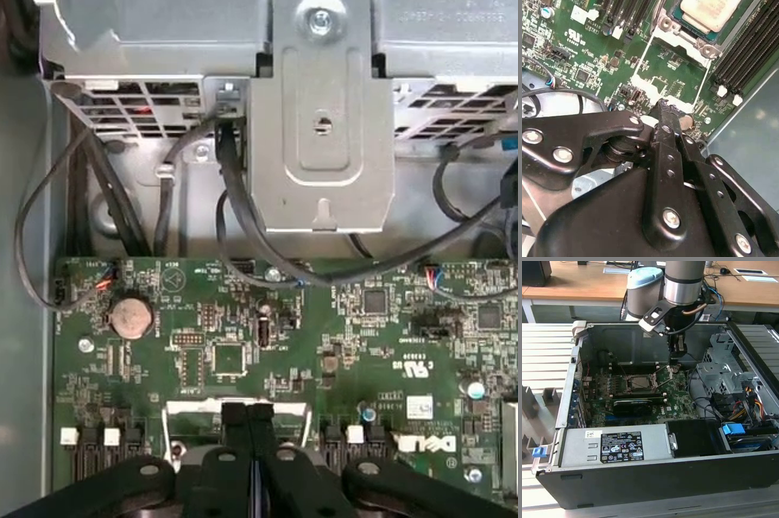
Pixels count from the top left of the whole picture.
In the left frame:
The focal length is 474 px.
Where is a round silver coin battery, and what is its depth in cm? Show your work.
Pixel: (132, 316)
Edge pixels: (109, 319), (152, 319)
Span in pixels = 152 - 109 = 43 px
Actual span ≈ 2.1 cm
Depth = focal length × actual span / span in pixels = 474 × 2.1 / 43 = 23.1 cm
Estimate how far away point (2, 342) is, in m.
0.19
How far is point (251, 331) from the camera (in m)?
0.24
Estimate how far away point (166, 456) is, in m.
0.23
